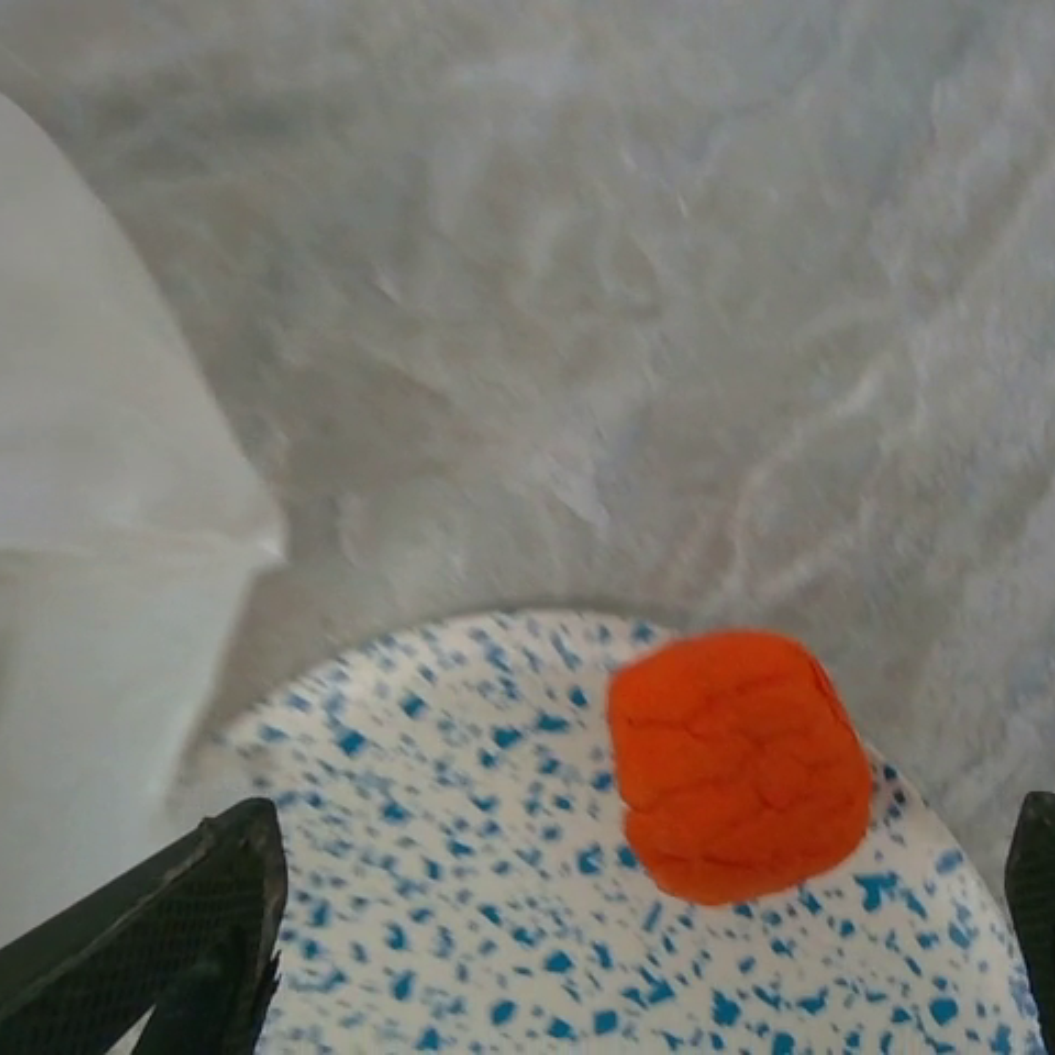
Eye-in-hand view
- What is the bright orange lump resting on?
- a white plate with blue speckles
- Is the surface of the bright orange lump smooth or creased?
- Its surface is creased.
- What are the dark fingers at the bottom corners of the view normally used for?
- gripping and picking things up
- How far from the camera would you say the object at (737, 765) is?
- Approximately 0.172 meters.
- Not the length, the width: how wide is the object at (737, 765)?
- Approximately 0.051 meters.
